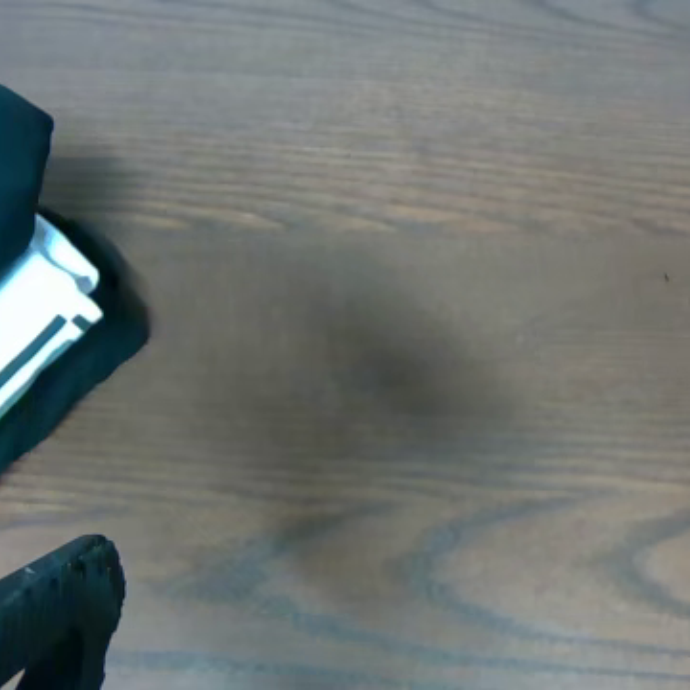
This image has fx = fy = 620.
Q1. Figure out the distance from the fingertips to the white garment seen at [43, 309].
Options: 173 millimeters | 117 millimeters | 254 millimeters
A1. 254 millimeters

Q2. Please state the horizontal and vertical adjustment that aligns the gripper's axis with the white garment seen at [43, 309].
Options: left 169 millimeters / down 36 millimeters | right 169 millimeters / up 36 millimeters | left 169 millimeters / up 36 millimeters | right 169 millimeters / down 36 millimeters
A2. left 169 millimeters / down 36 millimeters

